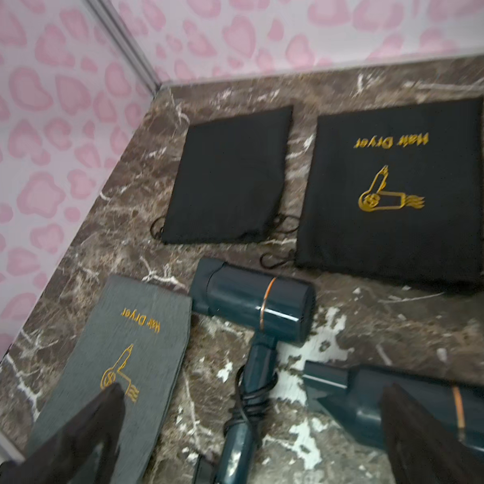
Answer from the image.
### To place the dark teal hair dryer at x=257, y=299 at the black pouch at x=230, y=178, would a person move it down or up in the picture?
Up

### Say right or left: where is the black pouch relative to the gripper jaws in the photo?
Left

### To be at the dark teal hair dryer, must the black pouch go farther from the camera or closer to it?
Closer

